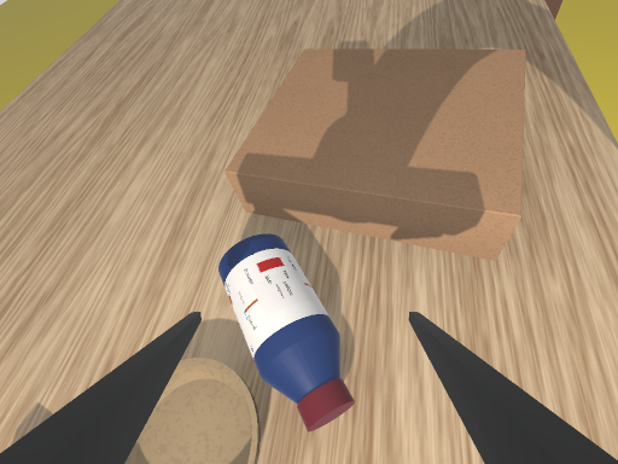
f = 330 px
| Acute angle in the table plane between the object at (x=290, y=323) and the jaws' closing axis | 62 deg |
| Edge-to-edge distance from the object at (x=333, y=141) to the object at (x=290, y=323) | 37 mm |
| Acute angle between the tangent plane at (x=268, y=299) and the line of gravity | 88 deg |
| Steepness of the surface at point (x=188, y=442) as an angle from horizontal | 0 deg |
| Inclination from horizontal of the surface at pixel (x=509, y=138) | 0 deg |
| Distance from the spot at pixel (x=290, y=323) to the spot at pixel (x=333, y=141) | 150 mm |
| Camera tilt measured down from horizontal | 54 deg |
